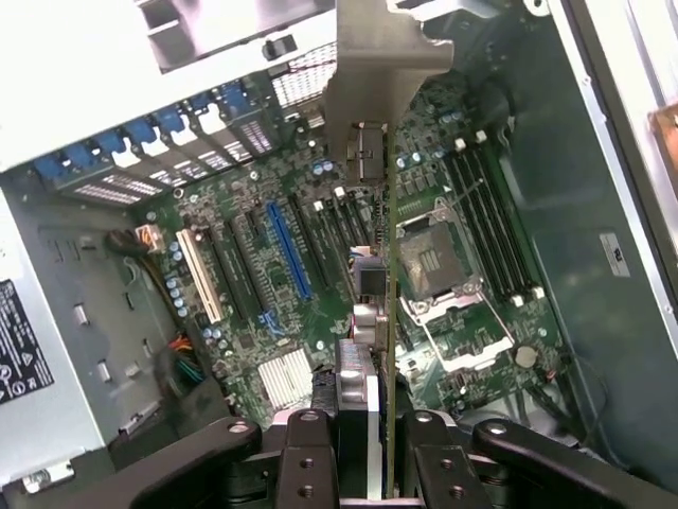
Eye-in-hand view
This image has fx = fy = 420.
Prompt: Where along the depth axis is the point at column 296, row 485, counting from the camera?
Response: 7.6 centimeters.

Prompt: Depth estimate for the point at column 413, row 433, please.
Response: 9.9 centimeters.

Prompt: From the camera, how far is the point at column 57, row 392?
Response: 23.3 centimeters.

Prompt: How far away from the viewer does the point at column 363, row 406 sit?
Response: 11.2 centimeters.

